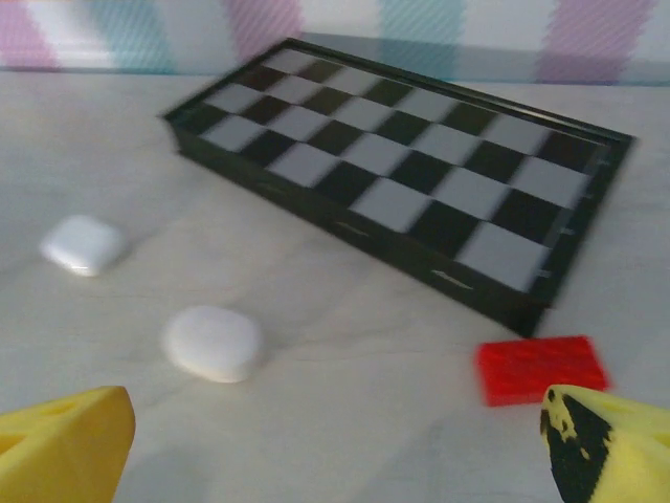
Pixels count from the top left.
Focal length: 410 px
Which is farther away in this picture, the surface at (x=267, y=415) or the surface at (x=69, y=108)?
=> surface at (x=69, y=108)
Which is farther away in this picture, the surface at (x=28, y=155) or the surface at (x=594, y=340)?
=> surface at (x=28, y=155)
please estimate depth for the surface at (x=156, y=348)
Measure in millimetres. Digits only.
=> 275
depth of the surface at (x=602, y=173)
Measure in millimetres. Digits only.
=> 289
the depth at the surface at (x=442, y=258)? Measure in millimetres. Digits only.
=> 256
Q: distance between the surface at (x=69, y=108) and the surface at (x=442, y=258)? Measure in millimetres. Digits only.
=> 474
